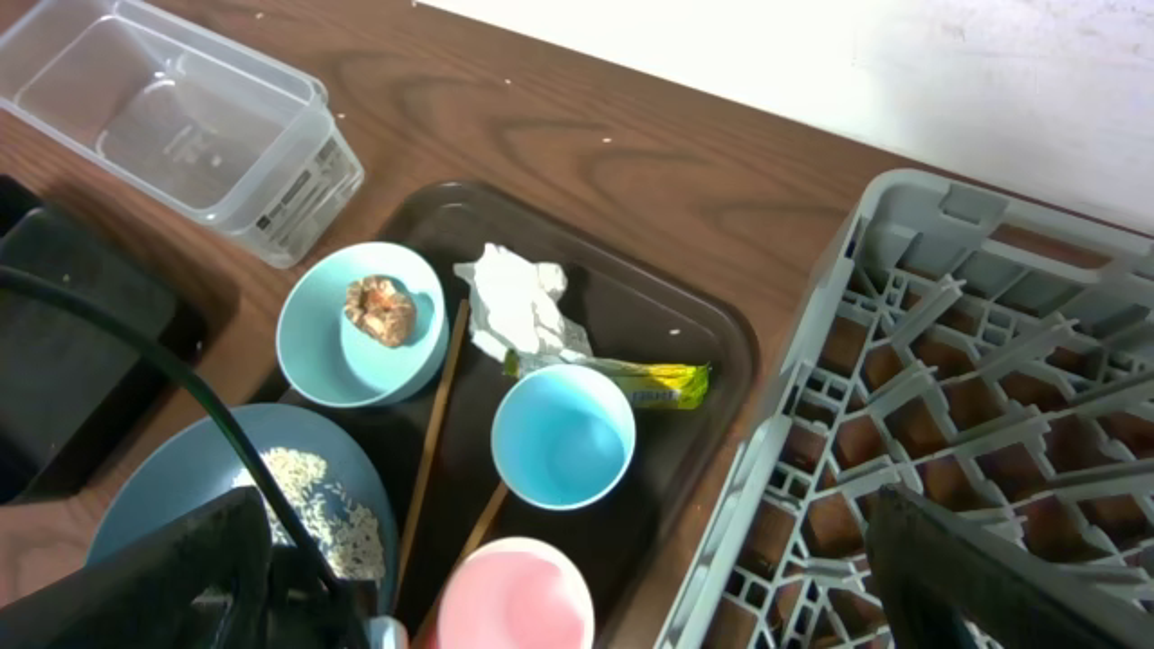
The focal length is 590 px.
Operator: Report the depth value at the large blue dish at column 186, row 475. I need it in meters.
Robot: approx. 0.417 m
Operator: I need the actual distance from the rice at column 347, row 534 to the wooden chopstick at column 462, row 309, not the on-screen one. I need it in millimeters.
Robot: approx. 173 mm
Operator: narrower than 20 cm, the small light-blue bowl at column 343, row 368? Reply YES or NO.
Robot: YES
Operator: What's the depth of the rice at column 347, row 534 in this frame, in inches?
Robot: approx. 15.2 in
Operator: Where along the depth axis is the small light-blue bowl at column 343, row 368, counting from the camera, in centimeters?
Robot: approx. 42.4 cm
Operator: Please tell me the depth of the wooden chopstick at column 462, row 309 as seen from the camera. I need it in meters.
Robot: approx. 0.440 m
